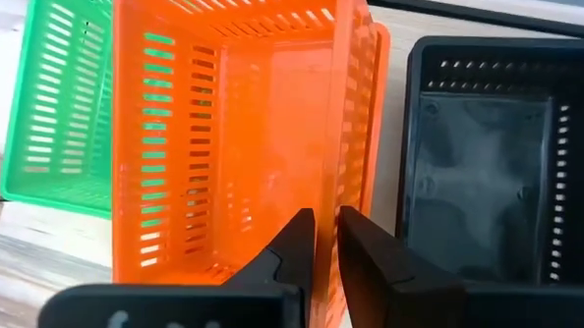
Does the camera see point (x=31, y=220) from a shorter distance than point (x=39, y=75)? Answer in JSON.
=> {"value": false}
Camera distance of point (x=532, y=197), in centimeters? Roughly is fine. Answer in JSON.
=> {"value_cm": 24}
the depth at point (x=442, y=199), in centimeters? Roughly is fine. Answer in JSON.
=> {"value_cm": 24}
how far is it point (x=563, y=174) to point (x=532, y=197)
Answer in centimeters. Roughly is fine. Answer in JSON.
=> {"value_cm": 3}
I'd like to know the distance between point (x=31, y=220) and point (x=235, y=98). Answer in centimeters. Roughly is fine. Answer in JSON.
=> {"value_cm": 28}
Who's farther from the camera here, point (x=235, y=98) or point (x=460, y=14)? Answer in JSON.
=> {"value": "point (x=460, y=14)"}
What's the distance to point (x=563, y=174) from the camera position, in centimeters? Roughly is fine. Answer in JSON.
=> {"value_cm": 22}
I need the actual distance from point (x=460, y=14) to point (x=39, y=75), not the on-screen one. Answer in centimeters. Roughly is fine. Answer in JSON.
=> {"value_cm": 32}
